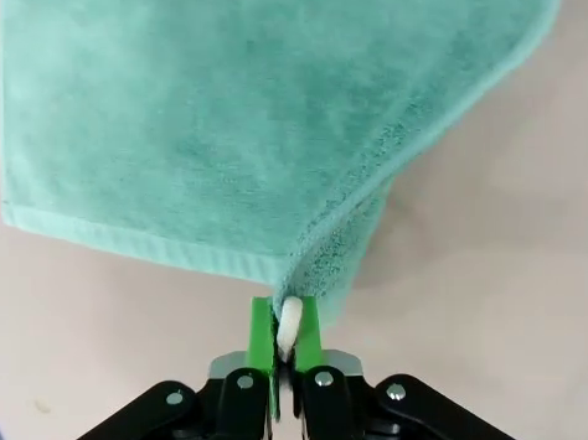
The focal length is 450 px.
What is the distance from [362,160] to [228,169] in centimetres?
7.2

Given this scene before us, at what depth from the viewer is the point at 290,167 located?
0.764ft

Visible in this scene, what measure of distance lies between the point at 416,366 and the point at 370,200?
0.370ft

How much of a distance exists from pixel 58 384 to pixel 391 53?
36.9 centimetres

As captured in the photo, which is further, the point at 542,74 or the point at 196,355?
the point at 196,355

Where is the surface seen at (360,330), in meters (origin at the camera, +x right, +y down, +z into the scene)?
(0.040, 0.066, 0.261)

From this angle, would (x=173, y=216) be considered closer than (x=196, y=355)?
Yes

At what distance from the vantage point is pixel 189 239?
0.26 m

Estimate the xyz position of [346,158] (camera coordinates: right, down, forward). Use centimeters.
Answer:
(2.7, -3.1, 22.5)

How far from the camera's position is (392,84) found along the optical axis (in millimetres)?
208

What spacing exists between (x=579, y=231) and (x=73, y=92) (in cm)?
30.3

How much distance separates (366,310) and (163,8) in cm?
20.3

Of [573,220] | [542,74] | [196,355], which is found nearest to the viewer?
[542,74]

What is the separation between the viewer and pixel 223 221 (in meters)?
0.25

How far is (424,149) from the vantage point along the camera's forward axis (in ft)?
0.71

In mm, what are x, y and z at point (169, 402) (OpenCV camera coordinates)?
(-29, 43, 97)

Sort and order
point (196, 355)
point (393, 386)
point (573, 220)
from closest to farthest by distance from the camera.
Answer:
1. point (393, 386)
2. point (573, 220)
3. point (196, 355)

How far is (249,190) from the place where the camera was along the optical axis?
24.2cm

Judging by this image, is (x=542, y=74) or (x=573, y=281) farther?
(x=573, y=281)

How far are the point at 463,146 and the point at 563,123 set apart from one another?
56 millimetres

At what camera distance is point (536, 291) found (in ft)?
0.76

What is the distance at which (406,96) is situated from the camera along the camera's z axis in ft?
0.68

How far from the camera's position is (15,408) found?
0.38m
